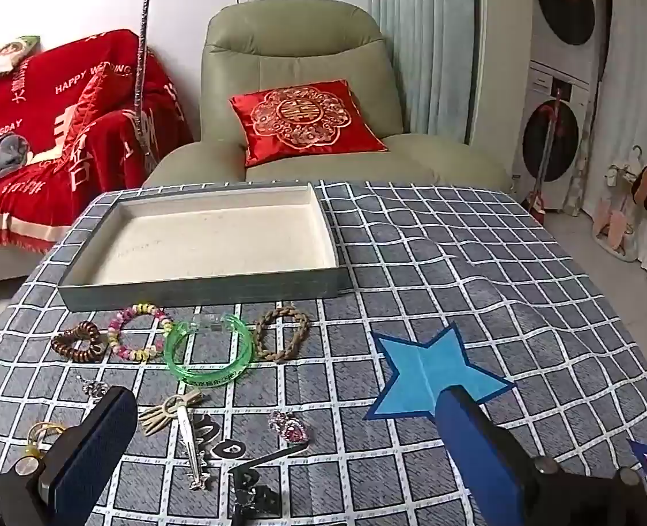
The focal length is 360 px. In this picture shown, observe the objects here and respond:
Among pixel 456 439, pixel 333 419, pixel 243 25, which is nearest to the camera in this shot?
pixel 456 439

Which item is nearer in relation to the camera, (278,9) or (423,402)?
(423,402)

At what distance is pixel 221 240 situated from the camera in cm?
41.7

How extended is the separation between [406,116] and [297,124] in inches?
24.24

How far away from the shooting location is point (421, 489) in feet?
0.62

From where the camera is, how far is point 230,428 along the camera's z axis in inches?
8.80

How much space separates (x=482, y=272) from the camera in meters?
0.39

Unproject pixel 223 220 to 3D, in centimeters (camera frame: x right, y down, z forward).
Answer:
(-13.3, -5.8, 46.1)

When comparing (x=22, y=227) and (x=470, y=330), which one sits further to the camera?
(x=22, y=227)

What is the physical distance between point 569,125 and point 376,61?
117.3cm

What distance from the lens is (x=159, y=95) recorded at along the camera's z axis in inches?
51.27

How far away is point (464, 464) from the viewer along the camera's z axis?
0.08 metres

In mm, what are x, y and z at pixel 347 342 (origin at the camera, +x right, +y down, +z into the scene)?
(21, 68, 298)

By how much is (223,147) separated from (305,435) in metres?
0.97

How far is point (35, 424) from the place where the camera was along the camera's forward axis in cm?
19.4

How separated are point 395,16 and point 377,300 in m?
1.49

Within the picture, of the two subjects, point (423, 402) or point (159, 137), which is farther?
point (159, 137)

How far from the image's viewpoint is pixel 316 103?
1.06m

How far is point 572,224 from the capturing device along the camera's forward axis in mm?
1865

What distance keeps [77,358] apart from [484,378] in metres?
0.36

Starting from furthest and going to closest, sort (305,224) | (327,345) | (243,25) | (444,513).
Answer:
1. (243,25)
2. (305,224)
3. (327,345)
4. (444,513)

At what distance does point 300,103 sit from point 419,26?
2.069 ft

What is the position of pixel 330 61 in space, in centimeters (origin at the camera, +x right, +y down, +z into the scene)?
(4.5, -78.4, 122.5)
